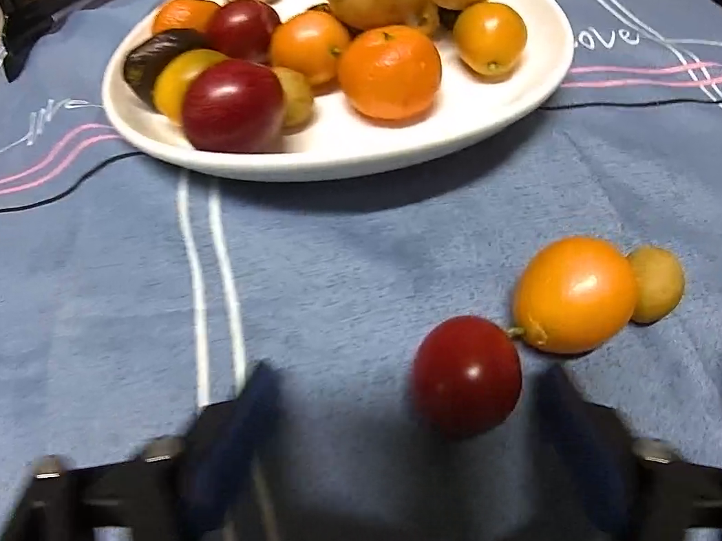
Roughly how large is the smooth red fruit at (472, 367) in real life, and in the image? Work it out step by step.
Actual size ≈ 3.1 cm
Endpoints: (432, 426), (500, 328)
Size in pixels = √((500 - 432)² + (426 - 328)²) = 119 px
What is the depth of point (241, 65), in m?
0.132
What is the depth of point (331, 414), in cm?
11.6
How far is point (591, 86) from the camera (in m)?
0.207
